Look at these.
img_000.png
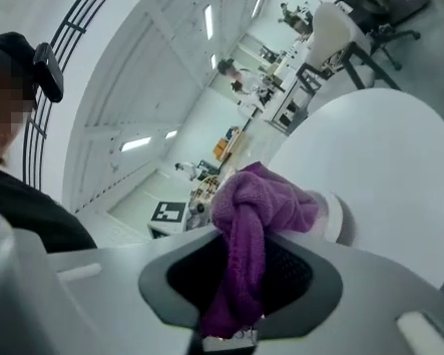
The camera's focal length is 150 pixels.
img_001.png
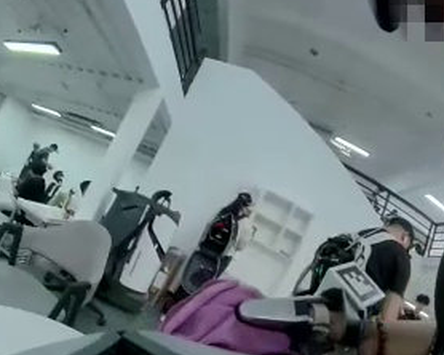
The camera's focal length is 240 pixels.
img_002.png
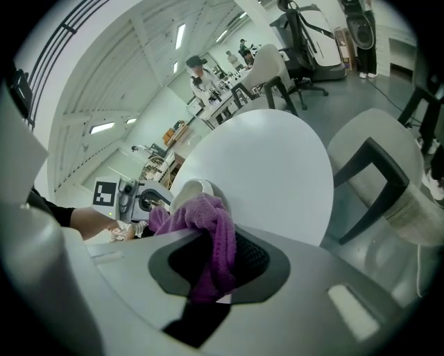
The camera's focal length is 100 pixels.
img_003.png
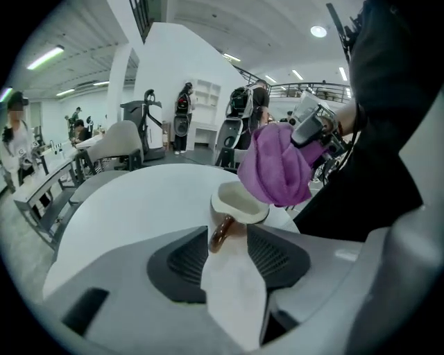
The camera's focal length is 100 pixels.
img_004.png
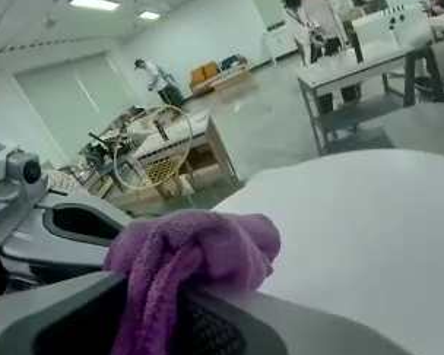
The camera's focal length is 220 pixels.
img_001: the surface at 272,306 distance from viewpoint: 250 millimetres.
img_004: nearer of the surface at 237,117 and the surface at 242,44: The surface at 237,117.
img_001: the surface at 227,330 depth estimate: 230 millimetres.
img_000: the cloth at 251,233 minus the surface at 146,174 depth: -4854 millimetres.
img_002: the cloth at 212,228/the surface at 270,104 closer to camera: The cloth at 212,228.
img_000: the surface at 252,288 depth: 89 millimetres.
